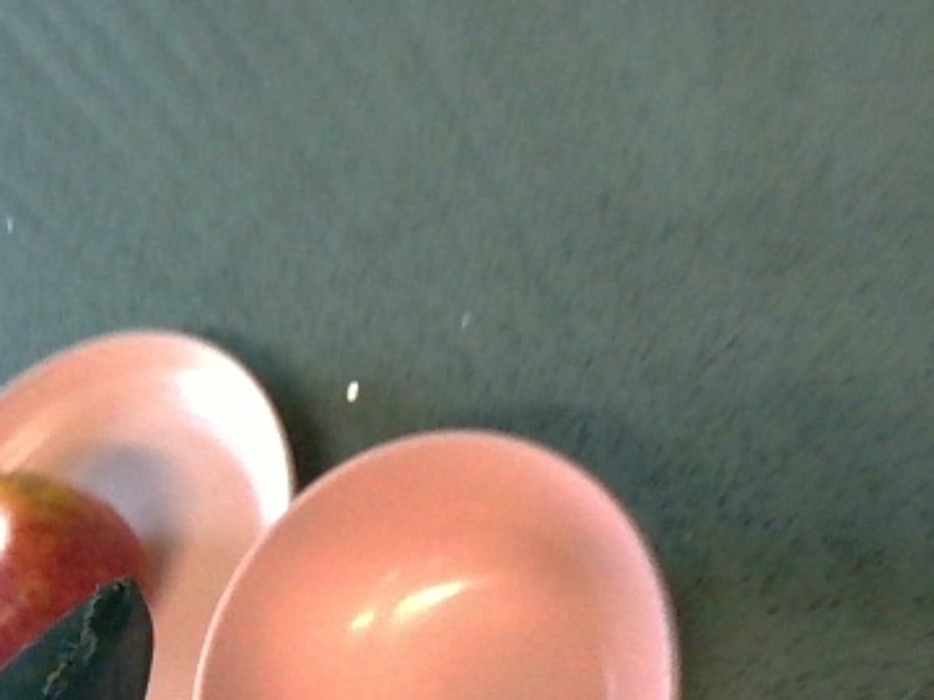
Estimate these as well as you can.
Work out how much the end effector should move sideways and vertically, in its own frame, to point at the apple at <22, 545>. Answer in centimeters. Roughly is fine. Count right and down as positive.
[-15, 15]
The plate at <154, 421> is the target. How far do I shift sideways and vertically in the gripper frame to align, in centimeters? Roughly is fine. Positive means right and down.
[-13, 16]
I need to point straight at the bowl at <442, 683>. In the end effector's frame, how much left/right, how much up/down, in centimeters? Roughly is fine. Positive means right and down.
[-1, 17]
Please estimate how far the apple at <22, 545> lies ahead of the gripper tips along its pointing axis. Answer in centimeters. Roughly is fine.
18
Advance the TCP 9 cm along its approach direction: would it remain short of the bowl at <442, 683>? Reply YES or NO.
YES
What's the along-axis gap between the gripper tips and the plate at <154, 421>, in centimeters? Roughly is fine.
28
